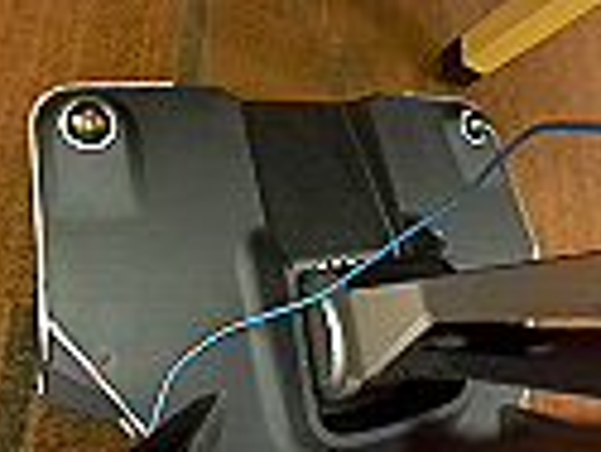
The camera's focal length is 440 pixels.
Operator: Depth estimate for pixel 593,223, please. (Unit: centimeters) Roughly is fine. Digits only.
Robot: 124
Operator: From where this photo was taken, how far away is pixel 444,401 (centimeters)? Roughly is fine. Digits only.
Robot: 48
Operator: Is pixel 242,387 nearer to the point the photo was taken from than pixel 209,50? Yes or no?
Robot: Yes.
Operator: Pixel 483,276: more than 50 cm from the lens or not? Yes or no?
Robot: No.
